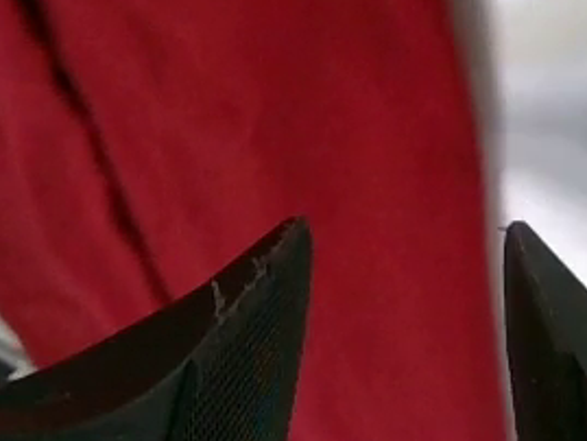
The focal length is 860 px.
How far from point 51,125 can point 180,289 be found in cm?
6.5

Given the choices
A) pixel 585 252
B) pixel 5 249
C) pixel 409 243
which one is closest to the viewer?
pixel 585 252

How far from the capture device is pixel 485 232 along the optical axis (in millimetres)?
182

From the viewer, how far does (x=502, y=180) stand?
0.17m

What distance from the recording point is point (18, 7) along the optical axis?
0.805ft

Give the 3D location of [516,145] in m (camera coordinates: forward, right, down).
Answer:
(0.160, 0.042, -0.014)

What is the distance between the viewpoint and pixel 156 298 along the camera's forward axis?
1.013ft

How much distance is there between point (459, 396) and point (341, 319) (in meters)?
0.04

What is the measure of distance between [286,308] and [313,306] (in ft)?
0.36

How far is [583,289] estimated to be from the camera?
0.356 ft

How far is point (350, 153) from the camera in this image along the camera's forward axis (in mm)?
191

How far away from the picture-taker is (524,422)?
4.54 inches

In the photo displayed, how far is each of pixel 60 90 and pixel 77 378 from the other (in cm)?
18.7

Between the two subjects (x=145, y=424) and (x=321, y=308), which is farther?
(x=321, y=308)

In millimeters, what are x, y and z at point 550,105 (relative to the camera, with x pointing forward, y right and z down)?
(147, 46, -20)

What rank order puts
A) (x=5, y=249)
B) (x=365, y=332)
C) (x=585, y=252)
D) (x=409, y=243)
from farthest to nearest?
(x=5, y=249) → (x=365, y=332) → (x=409, y=243) → (x=585, y=252)

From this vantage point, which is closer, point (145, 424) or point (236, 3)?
point (145, 424)

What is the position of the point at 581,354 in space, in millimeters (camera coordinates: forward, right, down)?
(87, 30, 14)

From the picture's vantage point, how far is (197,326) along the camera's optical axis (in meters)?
0.10

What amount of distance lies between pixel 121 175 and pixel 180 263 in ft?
0.11

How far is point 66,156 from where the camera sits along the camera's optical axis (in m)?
0.28

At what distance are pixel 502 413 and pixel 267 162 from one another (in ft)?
0.29

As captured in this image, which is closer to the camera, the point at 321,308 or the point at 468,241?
the point at 468,241
